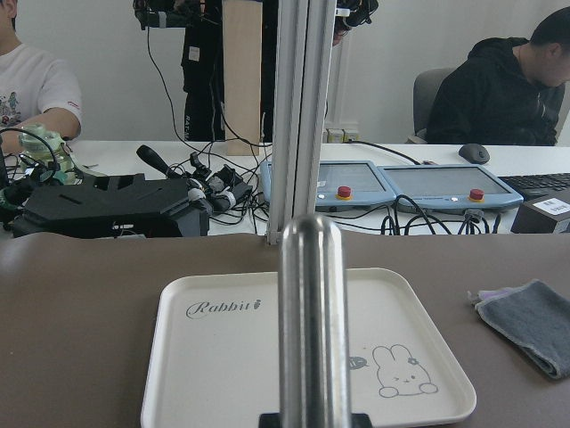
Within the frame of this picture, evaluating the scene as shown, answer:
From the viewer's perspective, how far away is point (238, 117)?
1131 mm

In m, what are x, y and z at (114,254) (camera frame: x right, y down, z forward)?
(-0.232, 0.052, 0.562)

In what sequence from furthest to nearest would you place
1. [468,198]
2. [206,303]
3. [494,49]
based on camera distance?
[494,49] → [468,198] → [206,303]

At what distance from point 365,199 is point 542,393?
21.62 inches

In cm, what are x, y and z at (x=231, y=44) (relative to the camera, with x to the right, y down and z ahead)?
(-13.5, -42.9, 103.3)

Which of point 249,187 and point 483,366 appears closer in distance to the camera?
point 483,366

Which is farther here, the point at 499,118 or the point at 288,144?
the point at 499,118

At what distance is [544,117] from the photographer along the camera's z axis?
1.524 metres

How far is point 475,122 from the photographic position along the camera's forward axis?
4.978 ft

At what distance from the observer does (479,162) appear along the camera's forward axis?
120.9cm

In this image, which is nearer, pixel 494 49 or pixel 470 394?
pixel 470 394

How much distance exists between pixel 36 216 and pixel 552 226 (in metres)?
0.918

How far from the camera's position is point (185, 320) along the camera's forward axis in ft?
1.533

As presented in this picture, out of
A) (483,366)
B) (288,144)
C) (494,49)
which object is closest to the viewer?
(483,366)

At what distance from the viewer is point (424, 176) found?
104.5 centimetres

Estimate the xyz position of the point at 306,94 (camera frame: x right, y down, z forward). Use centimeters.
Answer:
(2.6, -14.5, 49.6)

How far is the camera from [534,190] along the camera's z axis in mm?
1019

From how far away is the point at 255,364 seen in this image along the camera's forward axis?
1.378 feet

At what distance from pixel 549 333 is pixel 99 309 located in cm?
51.4

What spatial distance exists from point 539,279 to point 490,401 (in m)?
0.251

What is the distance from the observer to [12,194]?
72.2cm

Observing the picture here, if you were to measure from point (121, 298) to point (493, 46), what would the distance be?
1.568m

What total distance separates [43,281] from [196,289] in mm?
189
